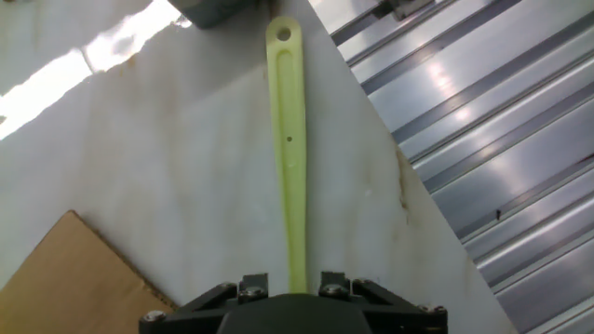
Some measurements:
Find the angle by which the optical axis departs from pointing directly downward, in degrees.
About 5 degrees
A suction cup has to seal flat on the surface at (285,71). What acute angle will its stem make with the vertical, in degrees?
About 2 degrees
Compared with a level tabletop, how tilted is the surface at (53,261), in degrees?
About 0 degrees
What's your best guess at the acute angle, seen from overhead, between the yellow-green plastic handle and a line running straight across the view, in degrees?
About 86 degrees
